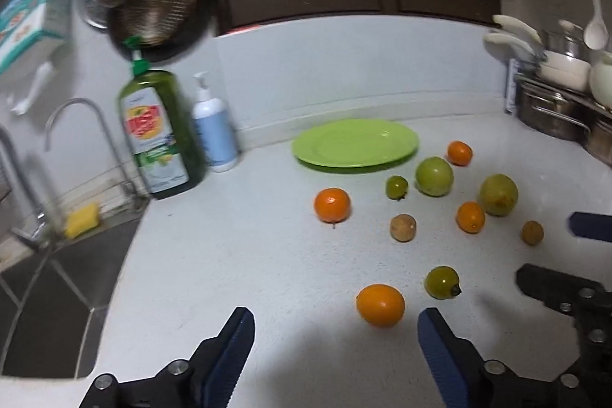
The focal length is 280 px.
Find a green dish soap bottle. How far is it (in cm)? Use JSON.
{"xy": [167, 151], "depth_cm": 38.7}
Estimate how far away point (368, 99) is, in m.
0.563
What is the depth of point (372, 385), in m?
0.181
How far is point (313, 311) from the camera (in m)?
0.237
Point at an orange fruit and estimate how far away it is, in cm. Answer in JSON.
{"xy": [381, 304], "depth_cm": 20.5}
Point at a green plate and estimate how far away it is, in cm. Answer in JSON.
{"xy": [347, 142], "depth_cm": 50.0}
